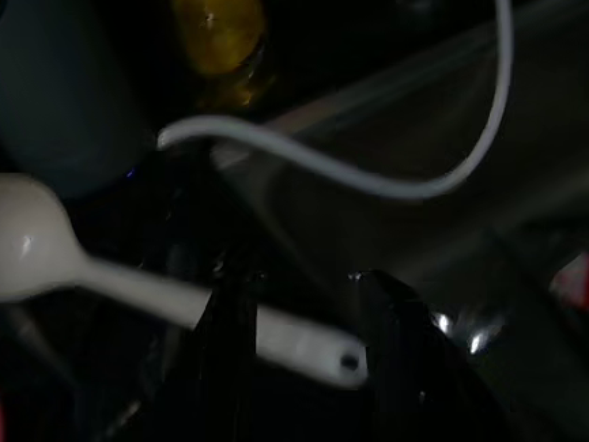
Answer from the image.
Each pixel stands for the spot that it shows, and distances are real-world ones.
[INFO] distance point column 542, row 256 to point column 85, row 93: 16.7 inches
[INFO] measured depth of point column 547, row 45: 20.2 inches
[INFO] depth order point column 260, row 60 vs point column 12, row 346 - farther: point column 260, row 60
